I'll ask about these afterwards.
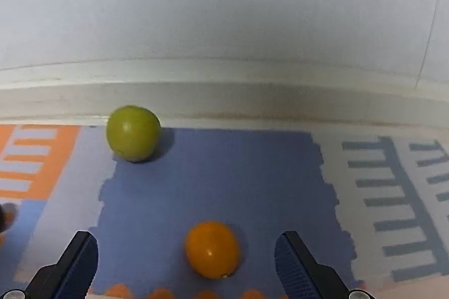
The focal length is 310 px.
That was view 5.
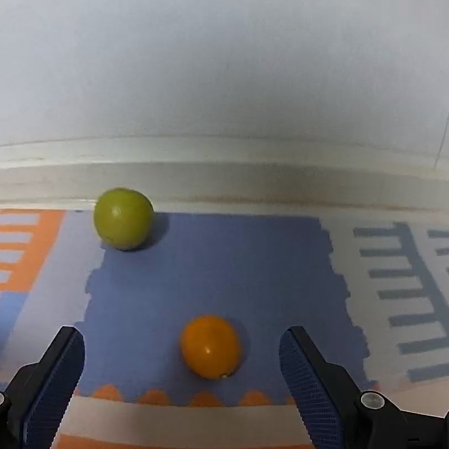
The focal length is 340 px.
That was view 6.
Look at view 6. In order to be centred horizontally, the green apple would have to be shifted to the right.
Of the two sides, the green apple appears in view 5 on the left.
